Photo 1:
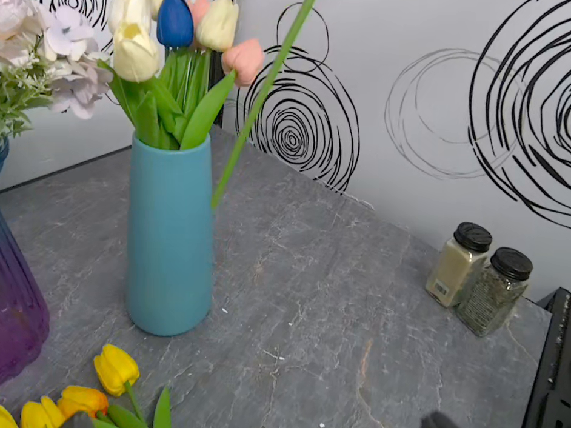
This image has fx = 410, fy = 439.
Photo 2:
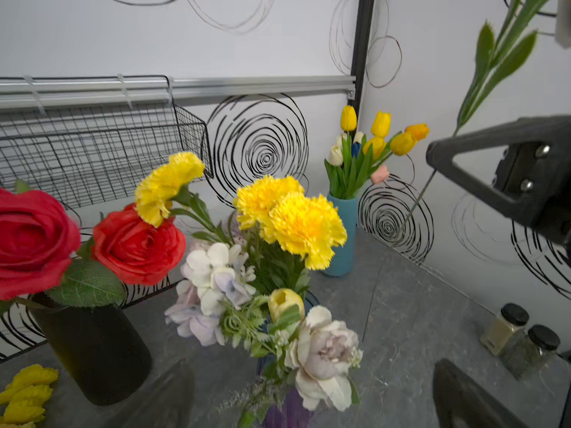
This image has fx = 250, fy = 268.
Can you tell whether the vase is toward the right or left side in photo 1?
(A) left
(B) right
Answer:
(A)
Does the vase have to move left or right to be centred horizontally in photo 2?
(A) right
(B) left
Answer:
(A)
